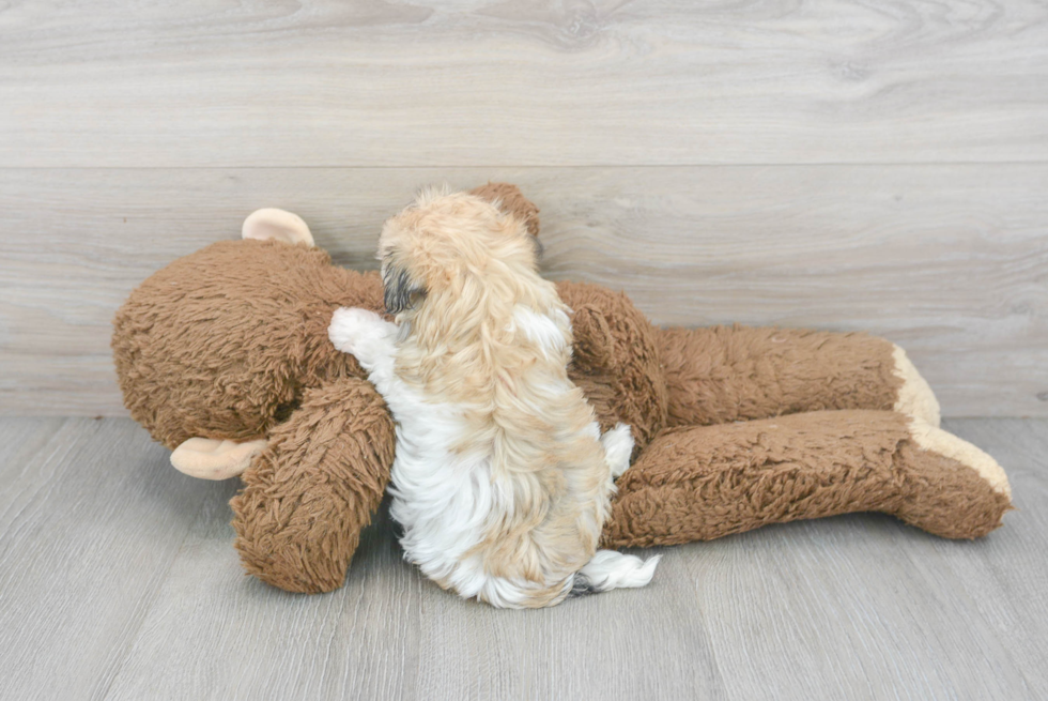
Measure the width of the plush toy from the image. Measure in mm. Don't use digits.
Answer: Two hundred thirty-one millimetres.
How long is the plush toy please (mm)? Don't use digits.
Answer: Five hundred ninety-nine millimetres.
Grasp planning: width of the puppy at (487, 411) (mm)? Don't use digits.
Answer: One hundred fifteen millimetres.
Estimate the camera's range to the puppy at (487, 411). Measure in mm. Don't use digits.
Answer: Six hundred forty-four millimetres.
